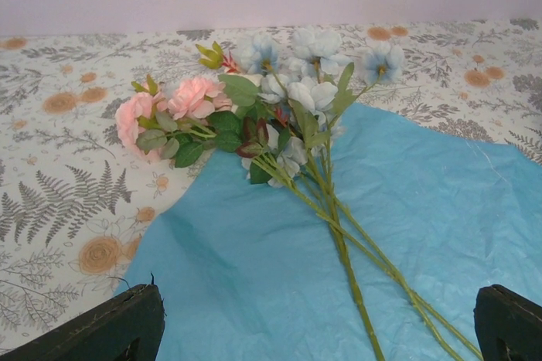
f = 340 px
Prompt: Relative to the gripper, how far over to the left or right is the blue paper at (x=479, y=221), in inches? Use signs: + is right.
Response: 7.3

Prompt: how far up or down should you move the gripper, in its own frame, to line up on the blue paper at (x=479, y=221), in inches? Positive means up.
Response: -5.2

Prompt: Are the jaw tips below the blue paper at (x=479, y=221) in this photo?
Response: yes

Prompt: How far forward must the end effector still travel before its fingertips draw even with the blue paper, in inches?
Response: 10.3

